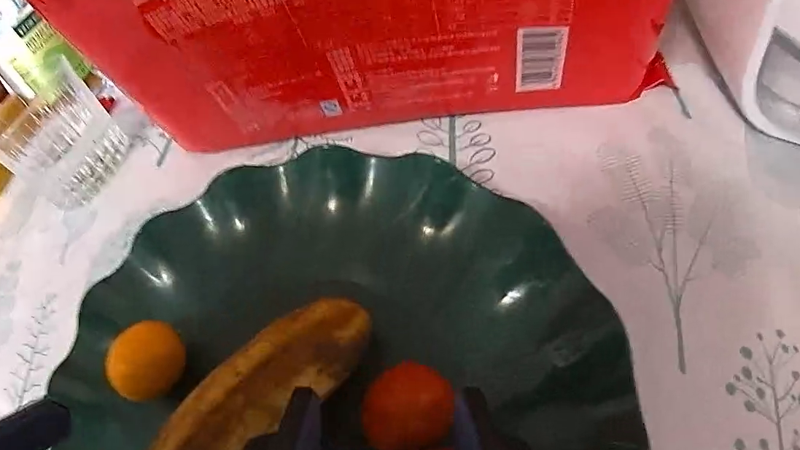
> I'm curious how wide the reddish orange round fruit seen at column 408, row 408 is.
Around 3.1cm
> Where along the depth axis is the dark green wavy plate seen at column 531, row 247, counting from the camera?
Around 14.8cm
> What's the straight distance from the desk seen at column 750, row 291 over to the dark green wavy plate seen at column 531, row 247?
Around 10.6cm
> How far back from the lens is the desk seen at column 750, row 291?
Around 14.3cm
